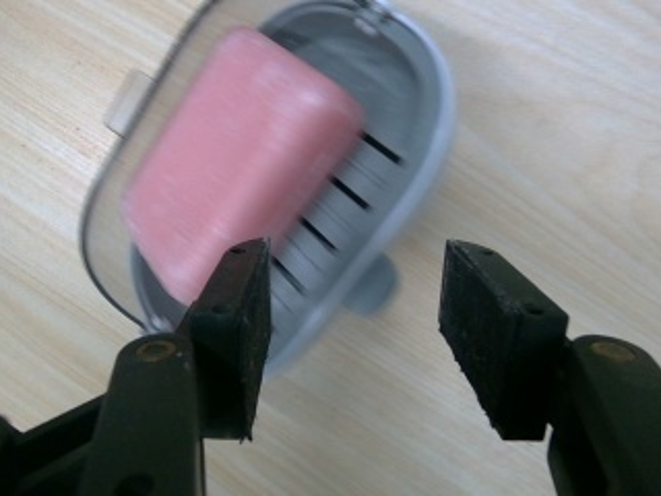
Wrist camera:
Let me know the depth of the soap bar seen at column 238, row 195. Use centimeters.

Roughly 14.3 cm from the viewpoint.

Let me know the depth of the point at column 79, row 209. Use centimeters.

Roughly 20.2 cm from the viewpoint.

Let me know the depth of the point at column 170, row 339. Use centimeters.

Roughly 7.1 cm from the viewpoint.

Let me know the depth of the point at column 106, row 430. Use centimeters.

Roughly 5.3 cm from the viewpoint.

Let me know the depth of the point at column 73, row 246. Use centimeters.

Roughly 20.6 cm from the viewpoint.

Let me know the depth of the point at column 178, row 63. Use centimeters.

Roughly 18.5 cm from the viewpoint.

